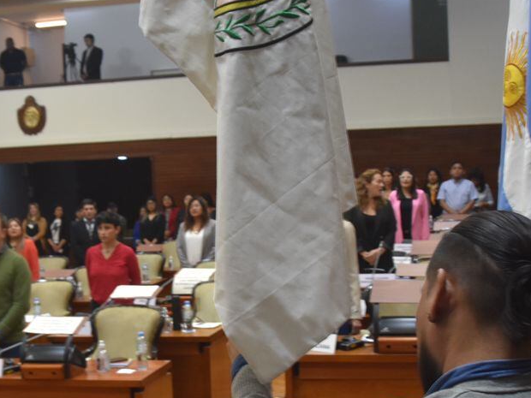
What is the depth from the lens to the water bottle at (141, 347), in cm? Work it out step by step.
Opposite edges: (143, 330), (142, 369)
Real span parallel to the image plane ~ 25.5 cm
Span in the image = sqrt((143 - 142)**2 + (369 - 330)**2) = 39 px
Focal length ~ 940 px
Distance from the camera = focal length * real span / span in the image = 940 * 25.5 / 39 = 614.6 cm
